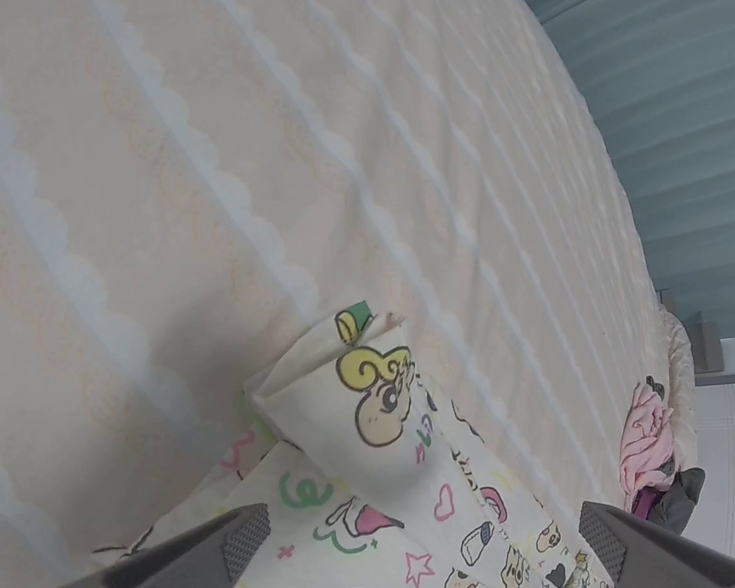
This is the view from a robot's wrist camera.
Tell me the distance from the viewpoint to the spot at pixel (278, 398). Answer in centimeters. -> 12
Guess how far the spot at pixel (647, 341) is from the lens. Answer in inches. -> 28
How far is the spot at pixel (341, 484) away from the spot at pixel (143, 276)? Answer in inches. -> 5
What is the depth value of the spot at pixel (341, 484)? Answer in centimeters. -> 12
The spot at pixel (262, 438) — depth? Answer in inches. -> 5
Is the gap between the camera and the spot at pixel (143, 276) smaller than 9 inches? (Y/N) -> Y.
